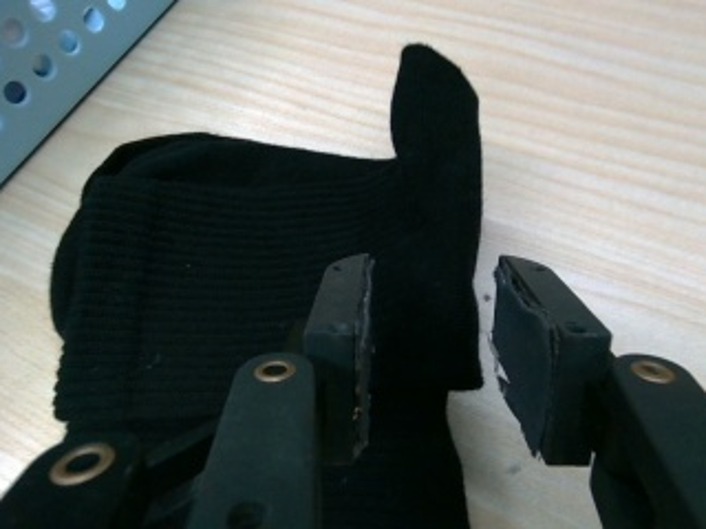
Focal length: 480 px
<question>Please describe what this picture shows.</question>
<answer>A robotic gripper with two dark jaws is positioned over black ribbed fabric lying on a light wood-grain surface, with part of a perforated grey-blue object in the corner.</answer>
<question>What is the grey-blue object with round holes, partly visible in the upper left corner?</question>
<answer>A perforated panel or container</answer>
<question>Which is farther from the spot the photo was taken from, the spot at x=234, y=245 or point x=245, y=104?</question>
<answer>That would be point x=245, y=104.</answer>
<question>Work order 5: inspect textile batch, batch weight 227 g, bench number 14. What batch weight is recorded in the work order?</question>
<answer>The recorded batch weight is 227 g.</answer>
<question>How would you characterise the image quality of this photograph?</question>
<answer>The image is somewhat soft and low in resolution, and the dark areas show little detail.</answer>
